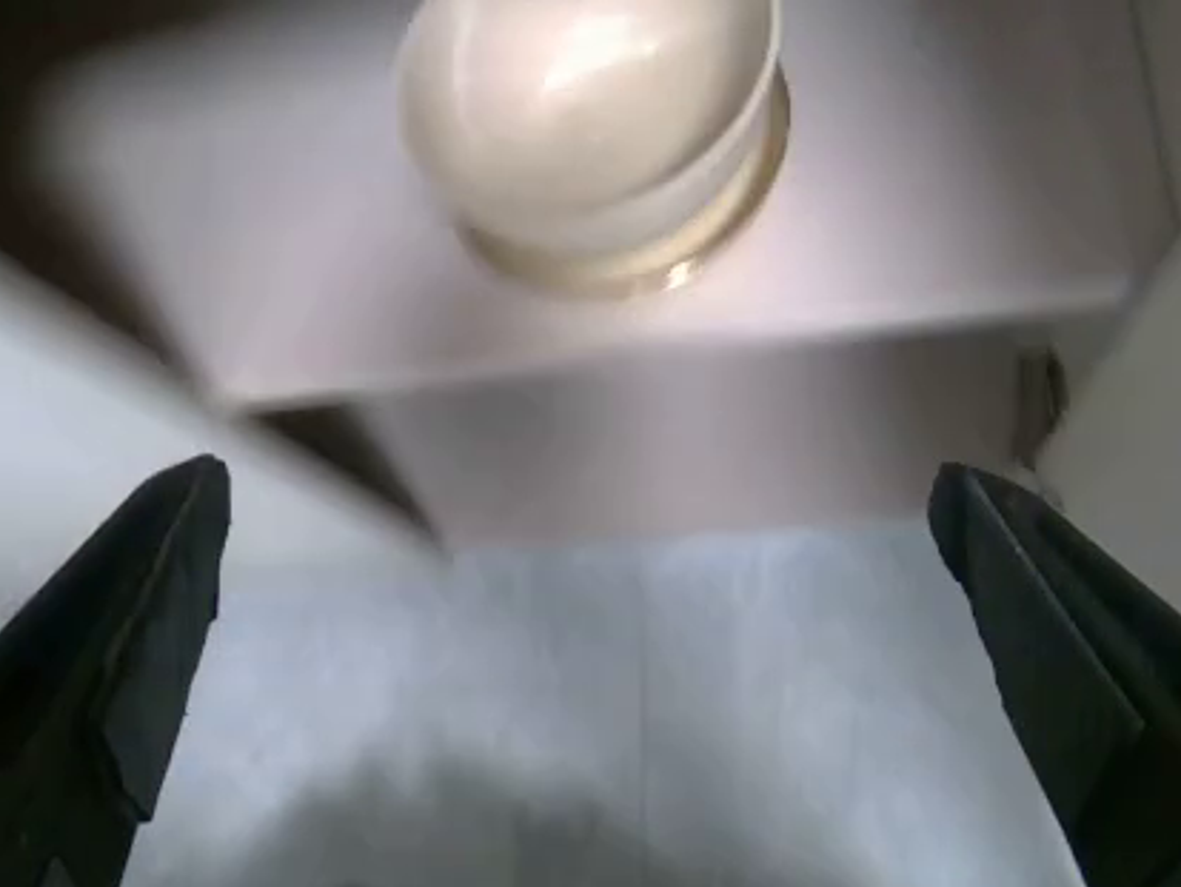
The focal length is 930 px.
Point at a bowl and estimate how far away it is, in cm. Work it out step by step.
Position in the image: (589, 124)
Edge pixels: (406, 139), (768, 139)
Size in pixels = 768 - 406 = 362 px
Actual size ≈ 14.2 cm
Depth = focal length * actual size / size in pixels = 930 * 14.2 / 362 = 36.5 cm
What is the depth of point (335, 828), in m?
0.810
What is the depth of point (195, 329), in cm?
47.0
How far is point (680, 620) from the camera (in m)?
0.765
